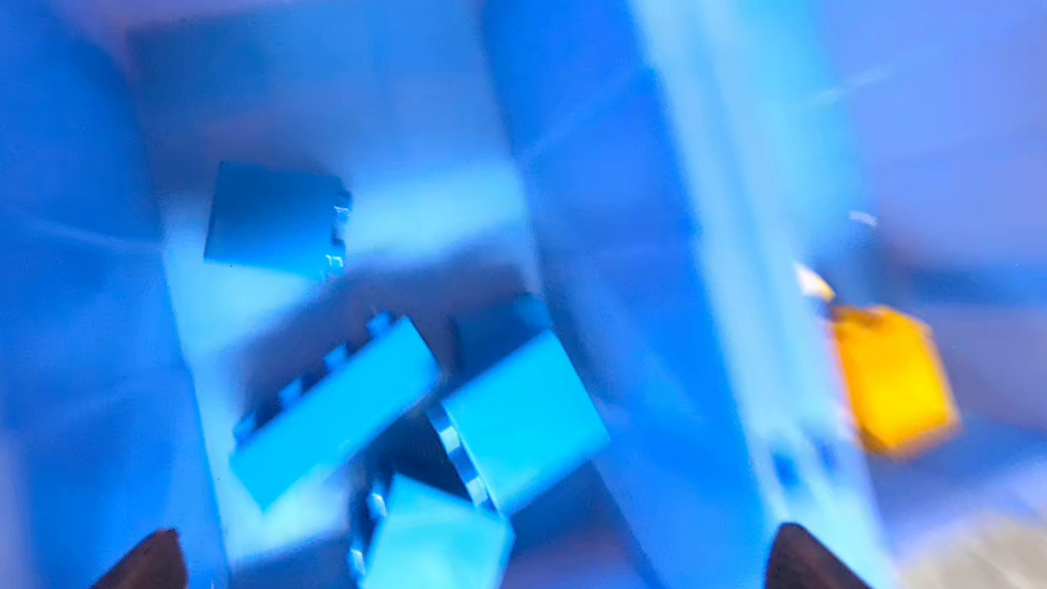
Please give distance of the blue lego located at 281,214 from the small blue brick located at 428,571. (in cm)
~11.3 cm.
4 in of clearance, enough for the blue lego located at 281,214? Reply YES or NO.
YES.
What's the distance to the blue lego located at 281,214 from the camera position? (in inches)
~8.0 in.
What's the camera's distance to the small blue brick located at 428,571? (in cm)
~18.6 cm.
